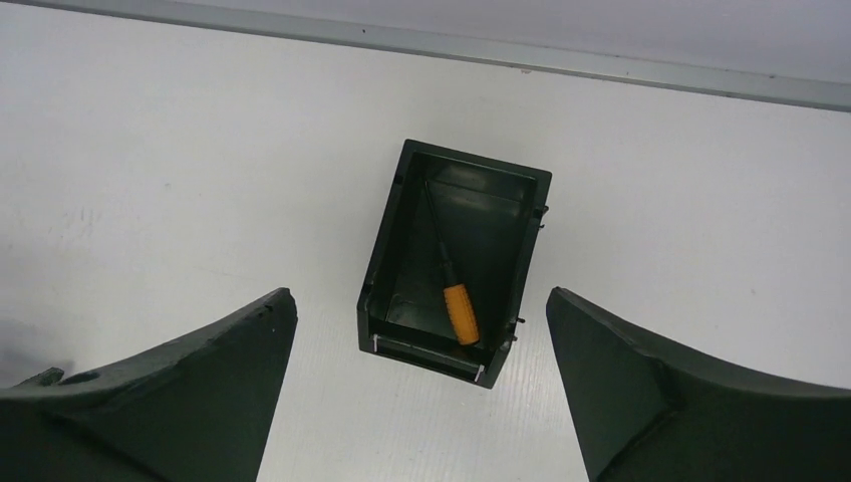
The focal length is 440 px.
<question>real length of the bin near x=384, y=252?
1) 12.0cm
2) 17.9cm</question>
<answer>2</answer>
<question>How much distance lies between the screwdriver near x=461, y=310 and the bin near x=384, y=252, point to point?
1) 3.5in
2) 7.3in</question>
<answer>1</answer>
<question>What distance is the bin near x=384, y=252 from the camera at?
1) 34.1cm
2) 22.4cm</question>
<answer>1</answer>
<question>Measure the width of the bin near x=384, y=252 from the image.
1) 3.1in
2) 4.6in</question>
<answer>2</answer>
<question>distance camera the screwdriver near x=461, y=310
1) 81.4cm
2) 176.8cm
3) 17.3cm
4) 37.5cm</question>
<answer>4</answer>
